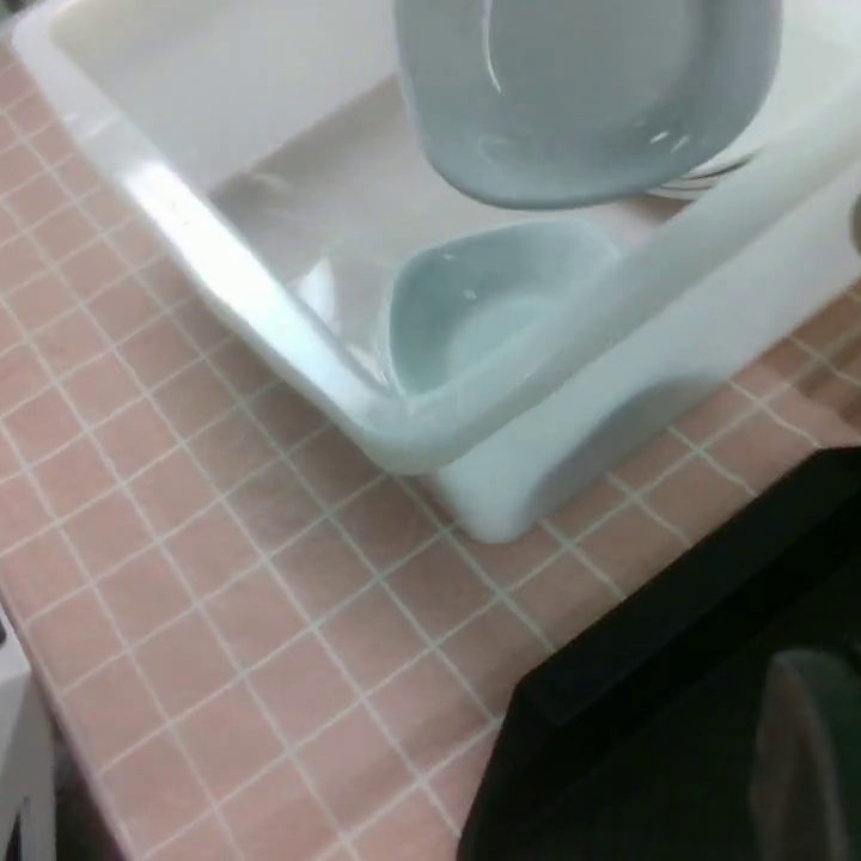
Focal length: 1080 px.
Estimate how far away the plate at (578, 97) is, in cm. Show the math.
Actual size ~ 12.9 cm
Opposite edges: (408, 104), (761, 104)
Apparent size = 761 - 408 = 353 px
Distance = focal length * actual size / apparent size = 1080 * 12.9 / 353 = 39.5 cm
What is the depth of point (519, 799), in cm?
42.9
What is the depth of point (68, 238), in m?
0.704
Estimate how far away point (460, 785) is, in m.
0.448
